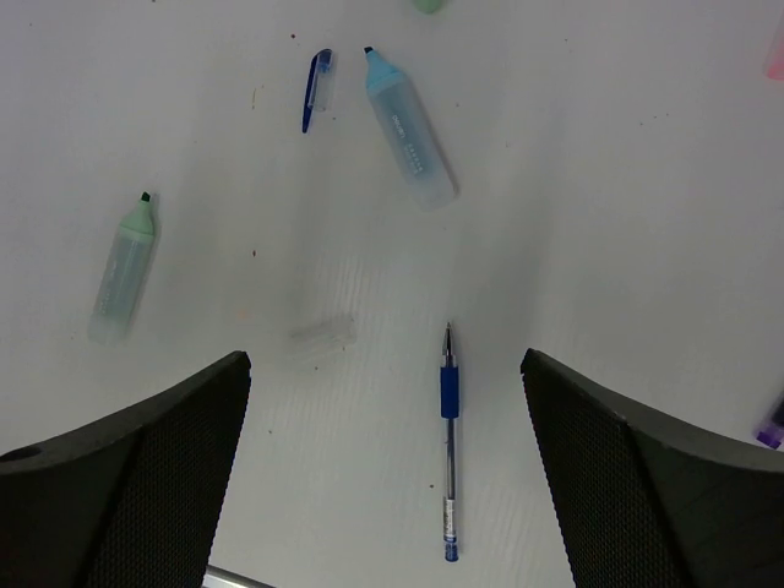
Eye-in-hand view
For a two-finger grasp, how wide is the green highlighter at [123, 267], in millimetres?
31 millimetres
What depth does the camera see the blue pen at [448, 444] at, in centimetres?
27.8 centimetres
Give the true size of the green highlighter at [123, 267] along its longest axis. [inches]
4.1 inches
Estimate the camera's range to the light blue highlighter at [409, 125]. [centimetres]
27.2 centimetres
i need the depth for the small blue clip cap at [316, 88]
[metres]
0.292 metres
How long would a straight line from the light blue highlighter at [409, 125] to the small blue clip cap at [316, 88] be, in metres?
0.067 metres
